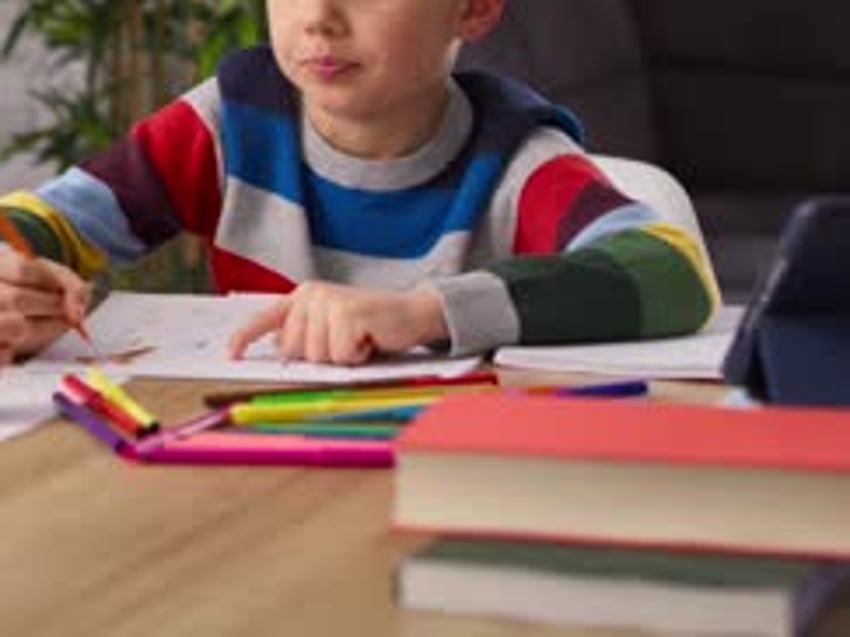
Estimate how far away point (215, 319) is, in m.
2.134
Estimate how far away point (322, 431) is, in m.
1.873
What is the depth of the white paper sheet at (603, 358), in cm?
208.5
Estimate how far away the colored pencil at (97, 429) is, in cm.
192.1
